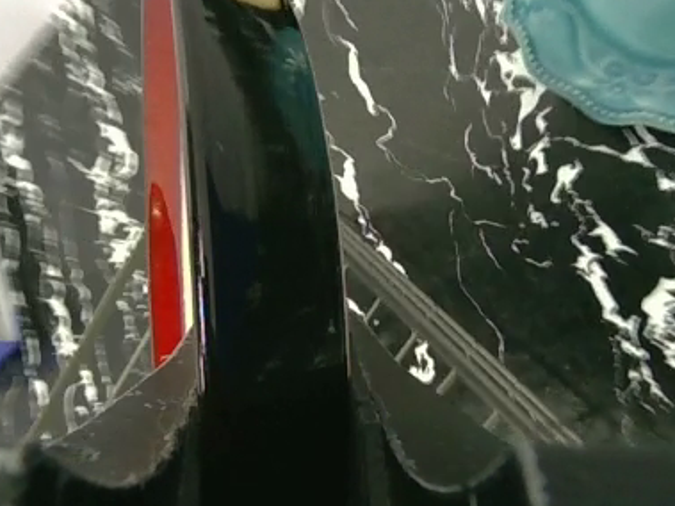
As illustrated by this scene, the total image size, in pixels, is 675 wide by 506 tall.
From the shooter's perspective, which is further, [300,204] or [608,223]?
[608,223]

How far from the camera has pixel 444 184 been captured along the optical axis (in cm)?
41.0

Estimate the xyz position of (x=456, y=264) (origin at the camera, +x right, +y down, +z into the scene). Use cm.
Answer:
(6.7, 0.6, 40.0)

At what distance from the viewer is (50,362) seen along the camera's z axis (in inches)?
24.40

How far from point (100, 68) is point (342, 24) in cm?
27.2

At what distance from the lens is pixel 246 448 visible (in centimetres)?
9.6

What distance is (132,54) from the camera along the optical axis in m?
0.600

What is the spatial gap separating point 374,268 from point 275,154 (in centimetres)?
33.2

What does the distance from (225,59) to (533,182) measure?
303mm

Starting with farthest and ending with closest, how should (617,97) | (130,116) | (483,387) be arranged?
(130,116) → (483,387) → (617,97)

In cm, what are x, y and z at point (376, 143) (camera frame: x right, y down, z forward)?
(2.4, -6.9, 44.1)

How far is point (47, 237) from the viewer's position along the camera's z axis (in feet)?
2.115

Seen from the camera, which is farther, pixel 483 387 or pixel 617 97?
pixel 483 387

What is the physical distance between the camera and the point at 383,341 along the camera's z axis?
0.397ft

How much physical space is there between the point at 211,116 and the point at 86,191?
560mm

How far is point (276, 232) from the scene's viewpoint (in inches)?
3.91

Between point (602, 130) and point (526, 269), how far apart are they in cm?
8.1

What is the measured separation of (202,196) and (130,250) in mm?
501

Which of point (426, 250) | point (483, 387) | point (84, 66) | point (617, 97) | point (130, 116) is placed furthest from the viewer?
point (84, 66)

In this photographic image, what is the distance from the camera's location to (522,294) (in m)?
0.377

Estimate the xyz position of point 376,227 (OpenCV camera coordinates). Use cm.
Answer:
(2.4, -1.6, 43.4)

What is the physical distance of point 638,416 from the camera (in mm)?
339

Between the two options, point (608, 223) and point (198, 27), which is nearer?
point (198, 27)
